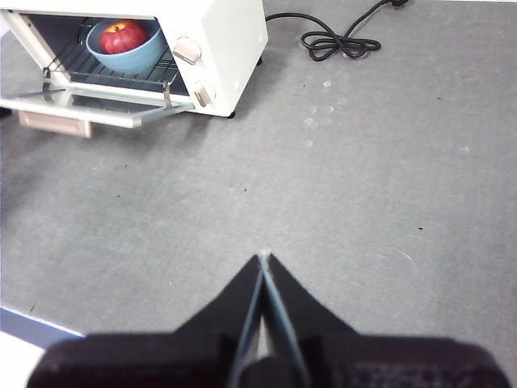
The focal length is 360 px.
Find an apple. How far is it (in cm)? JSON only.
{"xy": [126, 34], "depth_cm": 53.6}
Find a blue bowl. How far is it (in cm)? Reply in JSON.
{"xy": [139, 60], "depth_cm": 54.6}
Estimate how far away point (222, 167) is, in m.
0.578
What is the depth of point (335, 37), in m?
0.666
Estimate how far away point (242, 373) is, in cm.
8.3
